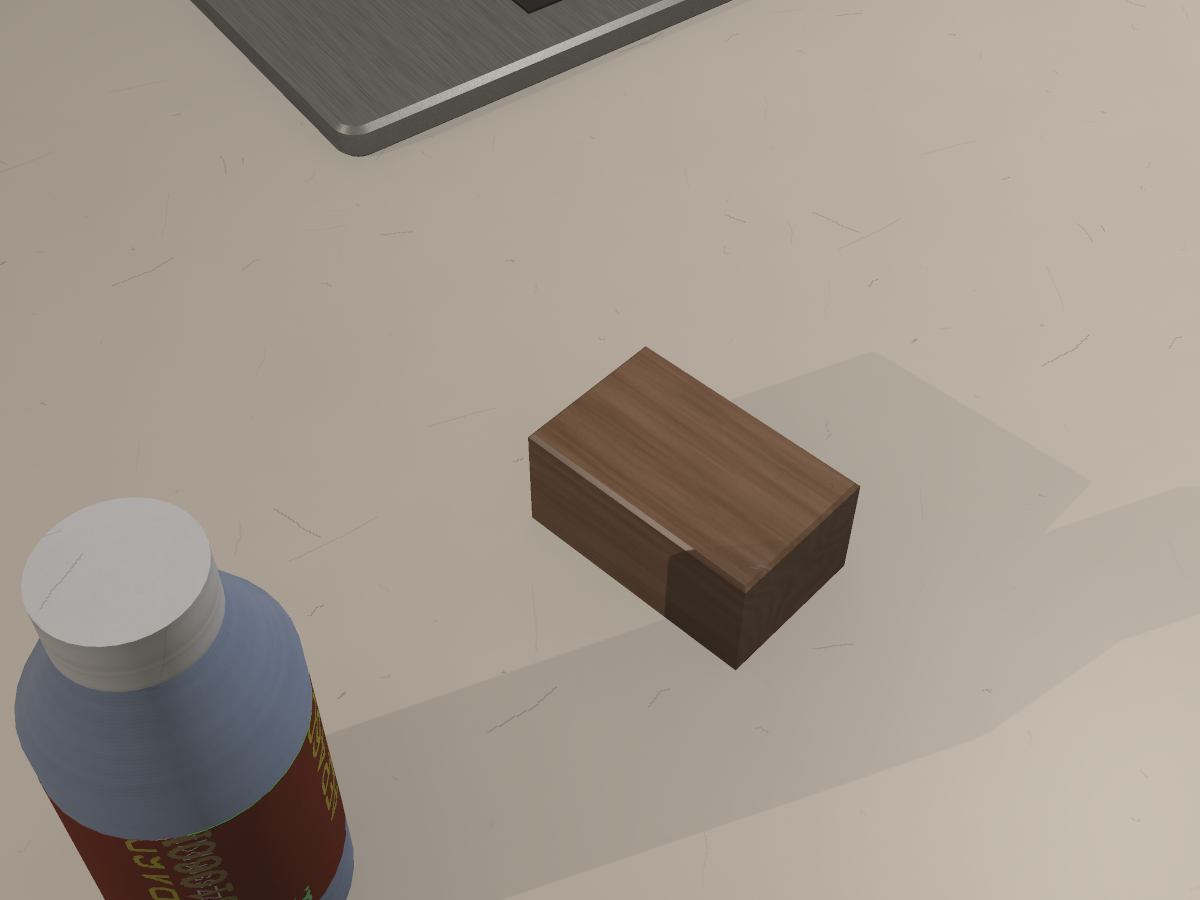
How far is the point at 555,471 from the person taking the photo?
1.212 feet

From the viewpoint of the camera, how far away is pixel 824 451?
409mm

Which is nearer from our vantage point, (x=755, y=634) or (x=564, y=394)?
(x=755, y=634)

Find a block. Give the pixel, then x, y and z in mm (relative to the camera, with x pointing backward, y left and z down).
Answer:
(691, 504), at (-355, -21, 13)

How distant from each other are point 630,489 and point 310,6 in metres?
0.255

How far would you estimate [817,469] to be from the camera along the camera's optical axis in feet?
1.186

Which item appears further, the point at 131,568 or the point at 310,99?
the point at 310,99

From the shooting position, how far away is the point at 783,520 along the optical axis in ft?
1.153

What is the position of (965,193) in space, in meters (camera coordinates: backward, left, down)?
(-0.479, -0.114, -0.080)

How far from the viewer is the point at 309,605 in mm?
376

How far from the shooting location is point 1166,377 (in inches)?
16.82

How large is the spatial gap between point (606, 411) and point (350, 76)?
18.7 cm

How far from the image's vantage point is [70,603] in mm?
244

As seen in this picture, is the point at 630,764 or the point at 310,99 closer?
the point at 630,764

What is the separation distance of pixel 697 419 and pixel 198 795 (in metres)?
0.160

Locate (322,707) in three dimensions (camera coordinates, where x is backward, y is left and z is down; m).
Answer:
(-0.357, 0.064, 0.060)

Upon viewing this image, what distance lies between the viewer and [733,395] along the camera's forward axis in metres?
0.422

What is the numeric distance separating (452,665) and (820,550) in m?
0.091
